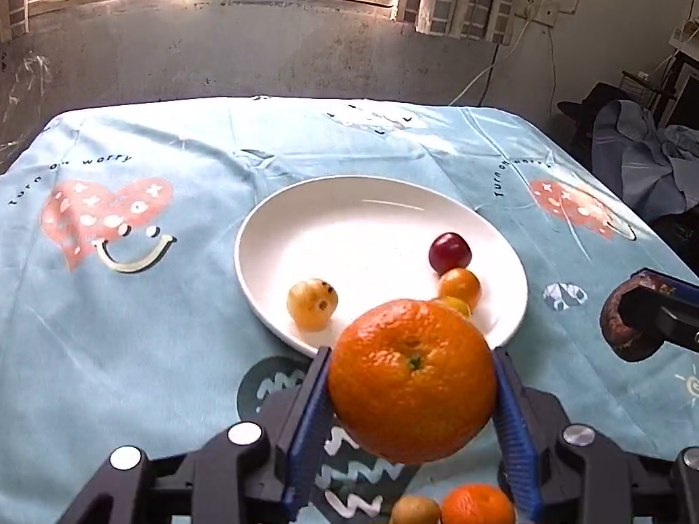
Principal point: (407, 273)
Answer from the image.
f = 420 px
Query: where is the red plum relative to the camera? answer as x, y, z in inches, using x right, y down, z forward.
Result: [1.4, 0.1, 14.7]
